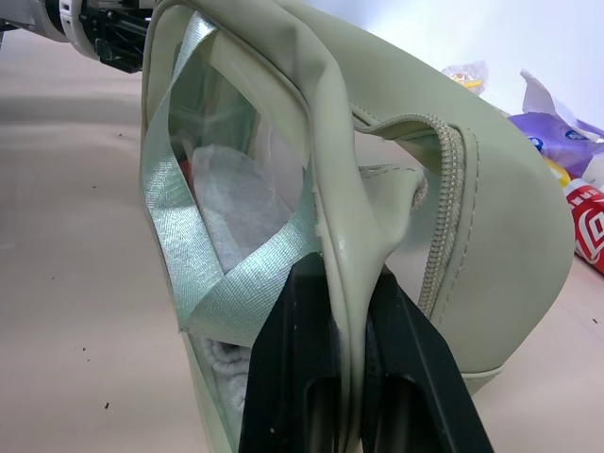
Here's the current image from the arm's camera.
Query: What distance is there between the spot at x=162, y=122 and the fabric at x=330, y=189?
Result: about 0.134 m
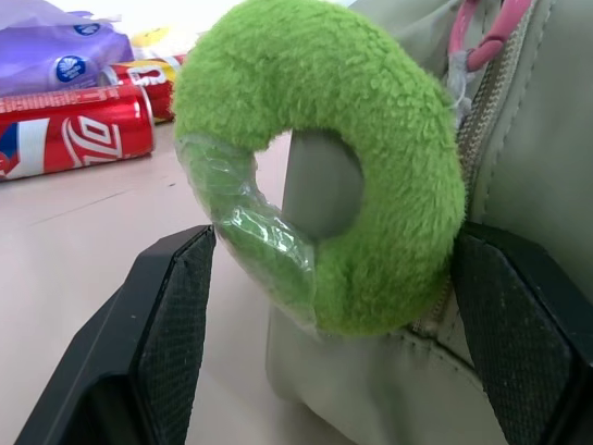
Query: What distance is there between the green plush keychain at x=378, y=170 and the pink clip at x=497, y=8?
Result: about 0.042 m
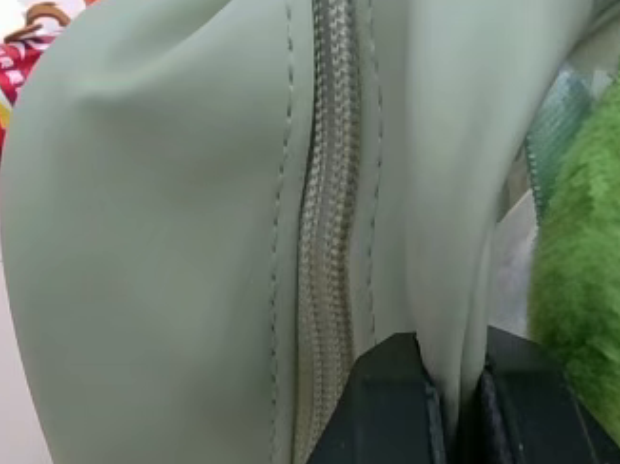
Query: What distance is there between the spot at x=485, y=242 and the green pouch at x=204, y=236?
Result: about 0.043 m
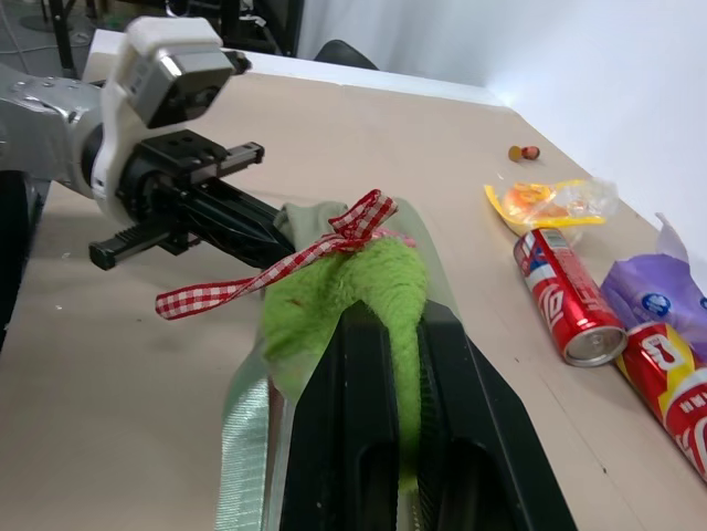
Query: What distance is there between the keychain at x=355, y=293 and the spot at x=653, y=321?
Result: about 0.412 m
